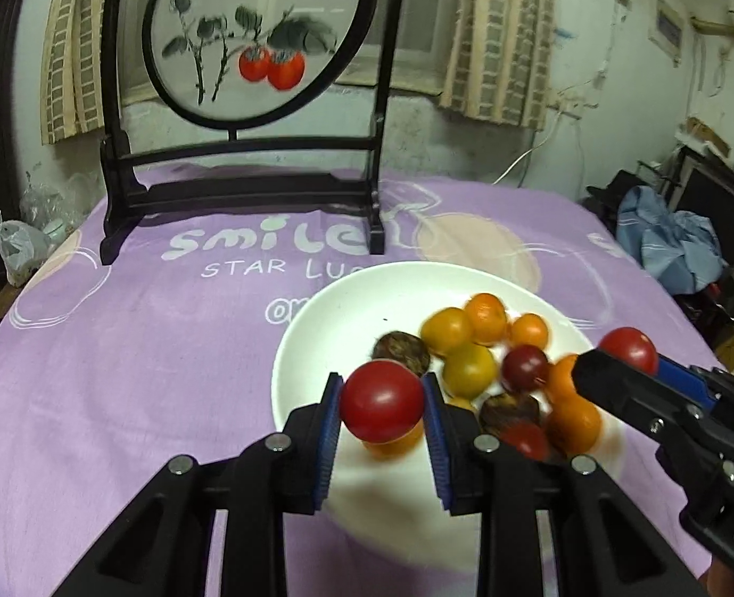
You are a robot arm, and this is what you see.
What's the extra depth of the white plate at <327, 322> beyond the red cherry tomato at <381, 408>? Use mm.
139 mm.

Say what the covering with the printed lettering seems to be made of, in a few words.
fabric

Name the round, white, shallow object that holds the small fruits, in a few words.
a plate

What's the spatial distance between the purple printed cloth at <141, 364> and the red cherry tomato at <381, 408>? Use mm.
213 mm.

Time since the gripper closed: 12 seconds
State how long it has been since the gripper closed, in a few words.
12 seconds

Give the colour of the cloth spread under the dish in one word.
purple

Estimate how far from the lens the round painted screen at <242, 39> is. Use mm.
246 mm.

